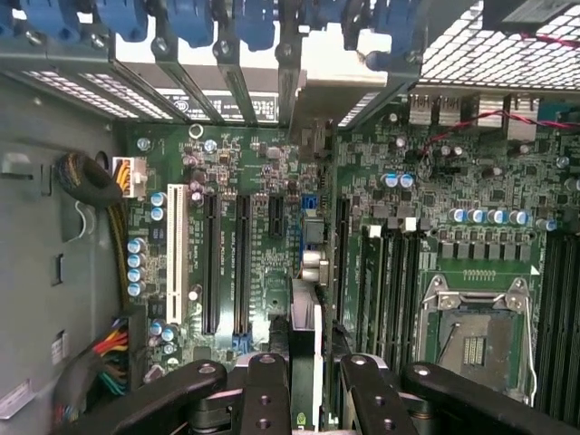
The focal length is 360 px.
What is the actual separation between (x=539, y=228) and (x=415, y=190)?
0.286 feet

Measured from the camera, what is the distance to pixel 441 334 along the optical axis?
237 mm

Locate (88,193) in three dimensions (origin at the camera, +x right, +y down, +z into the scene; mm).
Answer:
(-94, -13, 166)

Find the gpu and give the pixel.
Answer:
(305, 272)

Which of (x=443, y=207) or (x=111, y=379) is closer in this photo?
(x=111, y=379)

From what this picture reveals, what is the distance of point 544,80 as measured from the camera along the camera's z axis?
0.580ft

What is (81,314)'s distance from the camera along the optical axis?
7.49 inches

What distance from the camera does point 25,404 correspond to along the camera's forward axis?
0.151m

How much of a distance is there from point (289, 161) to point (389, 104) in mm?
70

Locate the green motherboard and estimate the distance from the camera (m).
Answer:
[470,195], 0.232 m

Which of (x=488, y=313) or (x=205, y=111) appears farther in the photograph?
(x=488, y=313)

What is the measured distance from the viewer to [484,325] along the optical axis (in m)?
0.236

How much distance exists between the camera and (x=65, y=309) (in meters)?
0.177

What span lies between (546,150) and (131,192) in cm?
26.1

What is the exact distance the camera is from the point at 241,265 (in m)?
0.228

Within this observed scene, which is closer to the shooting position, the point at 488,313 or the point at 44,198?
the point at 44,198

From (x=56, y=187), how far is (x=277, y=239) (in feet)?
0.405

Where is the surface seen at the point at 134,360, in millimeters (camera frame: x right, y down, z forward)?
(-94, 84, 215)

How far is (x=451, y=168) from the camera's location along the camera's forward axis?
0.218 metres
